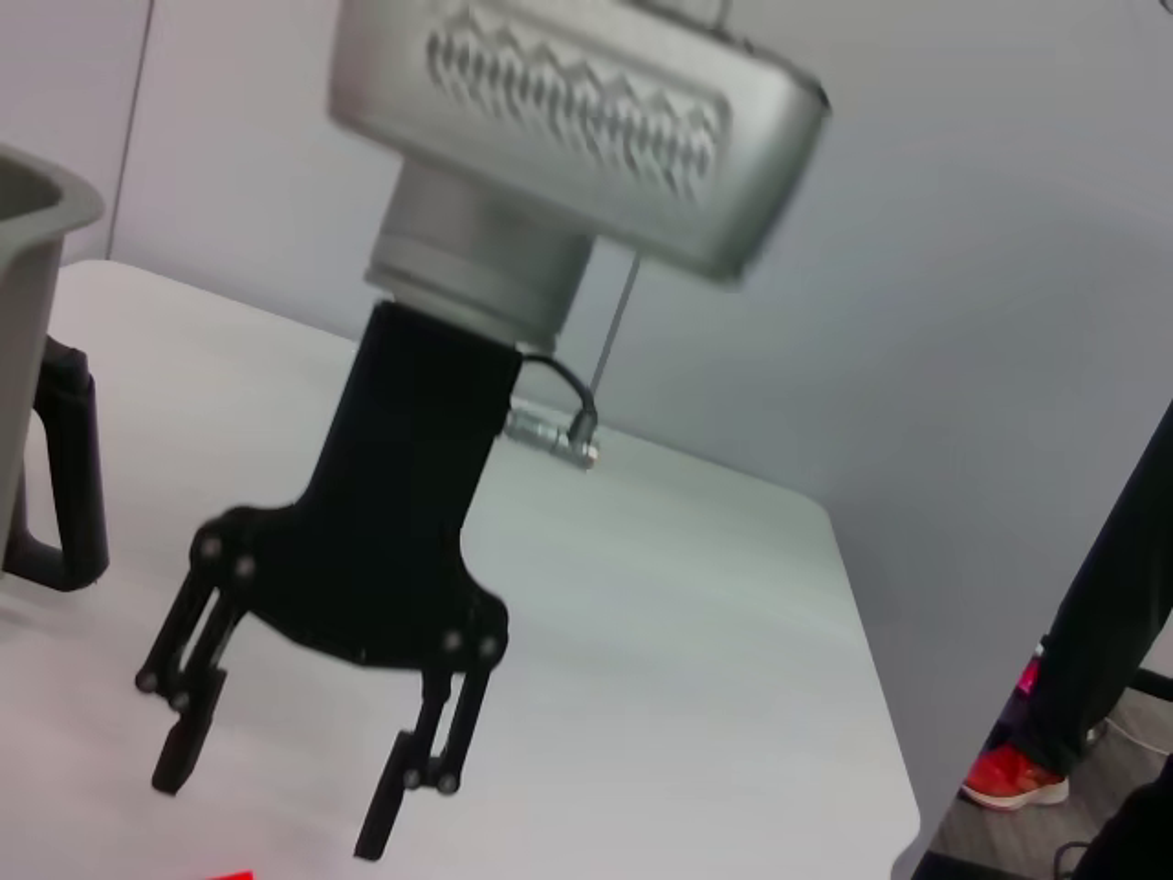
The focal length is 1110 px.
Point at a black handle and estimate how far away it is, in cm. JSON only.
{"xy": [63, 402], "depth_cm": 38.7}
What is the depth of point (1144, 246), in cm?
76.8
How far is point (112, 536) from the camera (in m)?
0.495
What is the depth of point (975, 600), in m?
0.861
